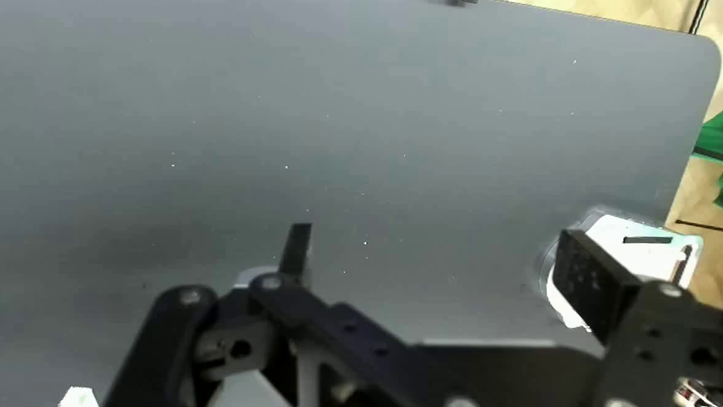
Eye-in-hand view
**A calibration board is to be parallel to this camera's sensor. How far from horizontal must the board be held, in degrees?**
27

